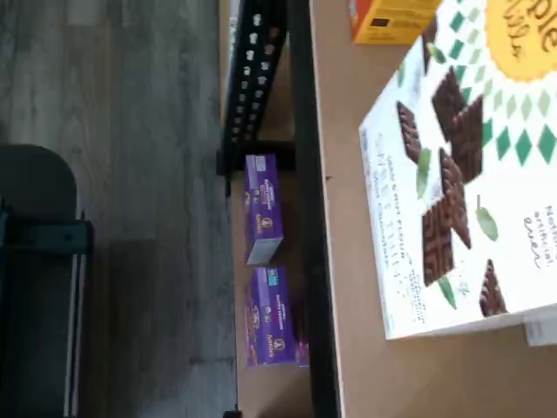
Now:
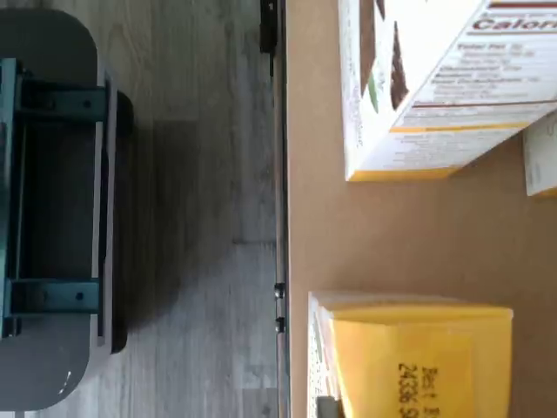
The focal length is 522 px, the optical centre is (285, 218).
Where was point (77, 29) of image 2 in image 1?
[58, 164]
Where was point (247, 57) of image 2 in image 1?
[203, 180]
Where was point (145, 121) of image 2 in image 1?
[102, 241]
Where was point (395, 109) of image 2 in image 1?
[485, 316]
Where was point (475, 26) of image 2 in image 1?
out of view
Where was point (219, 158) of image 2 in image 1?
[176, 277]
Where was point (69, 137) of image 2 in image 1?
[44, 268]
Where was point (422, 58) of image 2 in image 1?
[529, 298]
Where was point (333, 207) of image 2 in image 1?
[378, 364]
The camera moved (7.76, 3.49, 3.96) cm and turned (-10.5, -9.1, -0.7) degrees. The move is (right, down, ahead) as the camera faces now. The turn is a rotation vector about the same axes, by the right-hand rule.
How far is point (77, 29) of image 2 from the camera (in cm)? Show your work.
In image 1: (58, 164)
Lens distortion: small
Without the rotation = (58, 164) rotated by (10.5, 9.1, 0.7) degrees = (146, 68)
Disparity in x = 146 − 77 = 69 px
Pixels from centre = 146 − 285 = -139 px
Depth = (focal length × move right − pixels from centre × move ahead) ÷ disparity = (522 × 7.76 − (-139) × 3.96) ÷ 69 = (4050.72 − (-550.44)) ÷ 69 = 4601.16 ÷ 69 = 66.7 cm
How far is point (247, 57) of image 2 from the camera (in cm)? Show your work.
In image 1: (203, 180)
Lens distortion: small
Without the rotation = (203, 180) rotated by (10.5, 9.1, 0.7) degrees = (287, 82)
Disparity in x = 287 − 247 = 40 px
Pixels from centre = 287 − 285 = 2 px
Depth = (focal length × move right − pixels from centre × move ahead) ÷ disparity = (522 × 7.76 − 2 × 3.96) ÷ 40 = (4050.72 − 7.92) ÷ 40 = 4042.8 ÷ 40 = 101.1 cm
